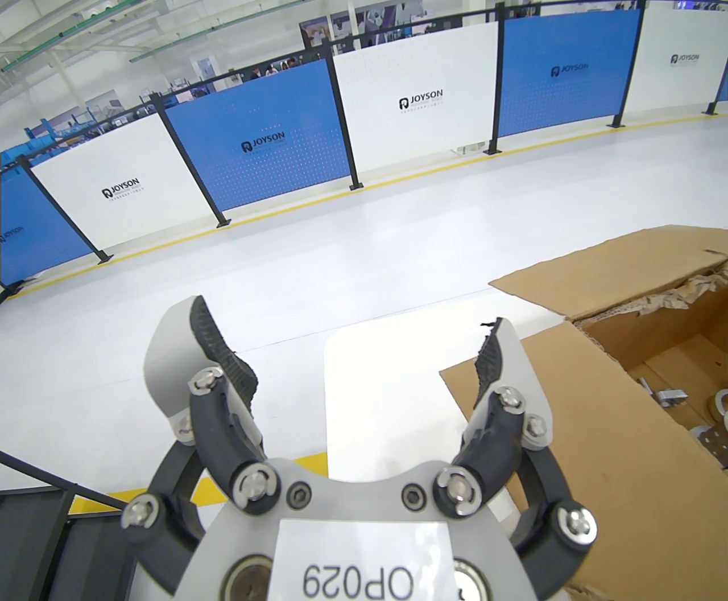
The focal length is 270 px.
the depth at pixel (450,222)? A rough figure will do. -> 1.9 metres
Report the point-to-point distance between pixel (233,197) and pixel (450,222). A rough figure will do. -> 2.0 metres
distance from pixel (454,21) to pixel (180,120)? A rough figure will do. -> 2.4 metres
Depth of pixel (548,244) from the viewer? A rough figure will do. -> 1.5 metres
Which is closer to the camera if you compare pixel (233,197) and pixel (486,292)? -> pixel (486,292)
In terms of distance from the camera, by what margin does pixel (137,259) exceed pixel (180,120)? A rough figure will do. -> 0.3 metres
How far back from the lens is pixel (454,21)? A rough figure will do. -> 2.0 metres
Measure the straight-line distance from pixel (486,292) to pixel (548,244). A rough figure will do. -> 0.6 metres
